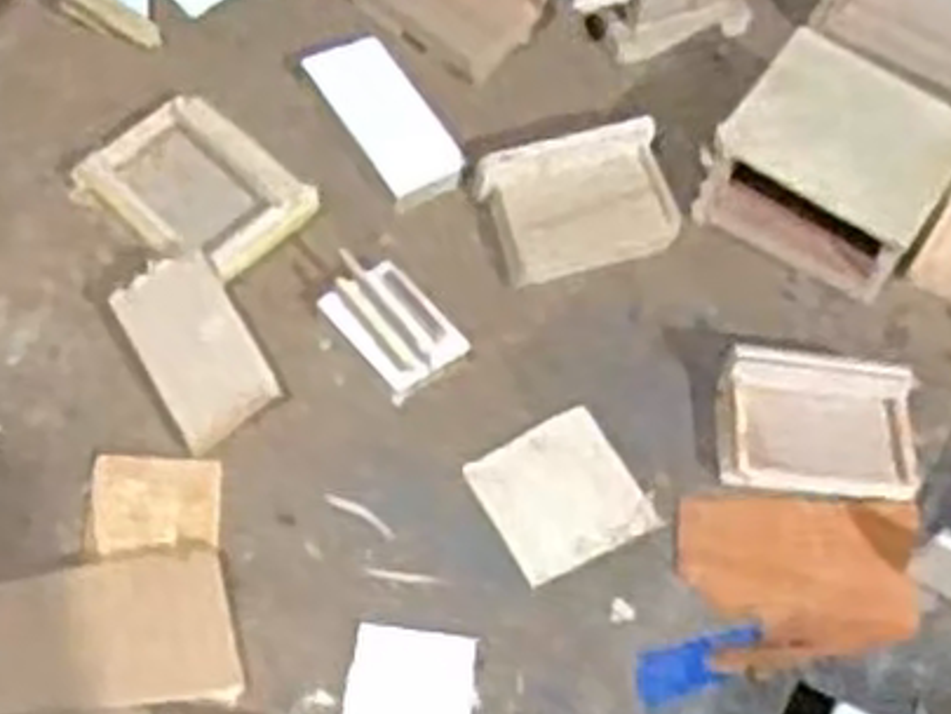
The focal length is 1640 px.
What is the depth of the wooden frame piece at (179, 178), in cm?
84.1
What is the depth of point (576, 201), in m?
0.83
